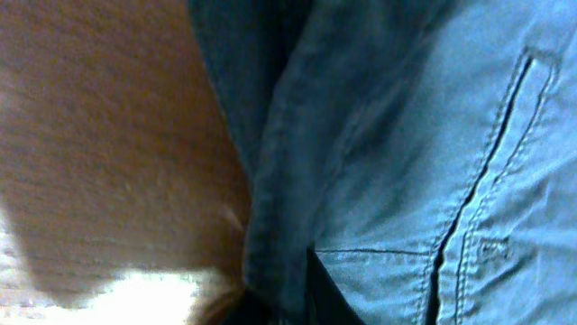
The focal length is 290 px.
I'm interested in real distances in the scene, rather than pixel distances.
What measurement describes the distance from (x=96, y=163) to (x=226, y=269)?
0.05m

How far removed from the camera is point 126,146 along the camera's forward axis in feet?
0.22

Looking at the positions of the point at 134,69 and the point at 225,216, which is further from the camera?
the point at 225,216

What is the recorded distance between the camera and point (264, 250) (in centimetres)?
9.0

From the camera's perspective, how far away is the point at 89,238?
72mm

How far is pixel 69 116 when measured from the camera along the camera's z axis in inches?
2.41

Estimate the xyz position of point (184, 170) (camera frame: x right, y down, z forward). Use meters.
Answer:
(-0.028, 0.002, 0.076)

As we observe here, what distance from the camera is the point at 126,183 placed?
0.07 m

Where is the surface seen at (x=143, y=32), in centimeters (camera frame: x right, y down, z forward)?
(-3.1, -2.8, 6.2)

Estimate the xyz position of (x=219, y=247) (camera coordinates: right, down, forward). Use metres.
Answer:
(-0.022, 0.026, 0.089)

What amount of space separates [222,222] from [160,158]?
26 millimetres

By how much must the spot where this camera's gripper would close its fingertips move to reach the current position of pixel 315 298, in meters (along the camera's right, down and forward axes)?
(0.007, -0.003, -0.029)

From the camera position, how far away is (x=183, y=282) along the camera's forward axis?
0.287 ft

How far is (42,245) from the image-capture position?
68 mm

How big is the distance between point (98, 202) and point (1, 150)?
20 mm

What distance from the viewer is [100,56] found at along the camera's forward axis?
0.06 metres

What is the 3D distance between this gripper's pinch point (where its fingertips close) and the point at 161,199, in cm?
4.5

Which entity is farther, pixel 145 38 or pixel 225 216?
pixel 225 216

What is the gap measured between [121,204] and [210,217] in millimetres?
23

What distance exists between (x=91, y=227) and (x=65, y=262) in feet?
0.04

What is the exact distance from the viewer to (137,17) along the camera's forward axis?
0.06m

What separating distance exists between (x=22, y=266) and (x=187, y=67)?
6.0 centimetres
